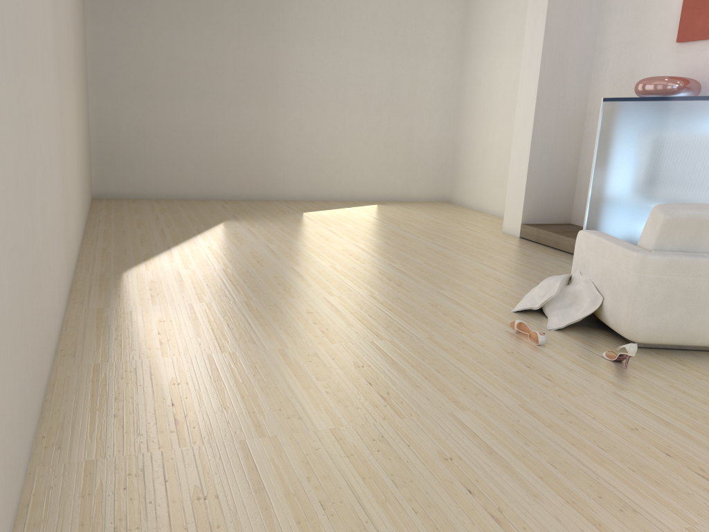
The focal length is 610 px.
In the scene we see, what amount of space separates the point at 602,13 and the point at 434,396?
5715 mm

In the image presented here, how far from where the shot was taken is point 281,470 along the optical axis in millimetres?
2148

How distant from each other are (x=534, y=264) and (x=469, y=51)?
4.86 metres

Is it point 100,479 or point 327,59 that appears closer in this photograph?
point 100,479

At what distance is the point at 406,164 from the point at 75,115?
558 cm

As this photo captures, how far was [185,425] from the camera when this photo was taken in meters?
2.42

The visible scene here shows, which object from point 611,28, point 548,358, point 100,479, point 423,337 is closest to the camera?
point 100,479

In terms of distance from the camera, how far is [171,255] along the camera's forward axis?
5251mm

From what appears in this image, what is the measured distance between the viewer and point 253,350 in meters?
3.24

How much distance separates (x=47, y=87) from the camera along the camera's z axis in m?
3.05

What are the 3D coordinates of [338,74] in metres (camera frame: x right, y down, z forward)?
(-0.23, -2.80, 8.98)

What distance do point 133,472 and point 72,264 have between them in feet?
8.65

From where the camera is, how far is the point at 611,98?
228 inches

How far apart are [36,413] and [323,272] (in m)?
2.86

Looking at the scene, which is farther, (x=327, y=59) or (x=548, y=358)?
(x=327, y=59)

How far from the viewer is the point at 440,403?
9.00 ft

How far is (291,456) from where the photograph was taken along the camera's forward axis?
88.4 inches

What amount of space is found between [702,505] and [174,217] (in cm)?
613

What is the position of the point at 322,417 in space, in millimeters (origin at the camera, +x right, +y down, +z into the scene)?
(-131, 629, 2551)

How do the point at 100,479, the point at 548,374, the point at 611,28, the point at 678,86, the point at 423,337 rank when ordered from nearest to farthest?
1. the point at 100,479
2. the point at 548,374
3. the point at 423,337
4. the point at 678,86
5. the point at 611,28

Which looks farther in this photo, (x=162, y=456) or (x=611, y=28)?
(x=611, y=28)

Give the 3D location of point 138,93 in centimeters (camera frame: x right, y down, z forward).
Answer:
(-285, -228, 810)

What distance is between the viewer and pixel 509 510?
6.57 feet
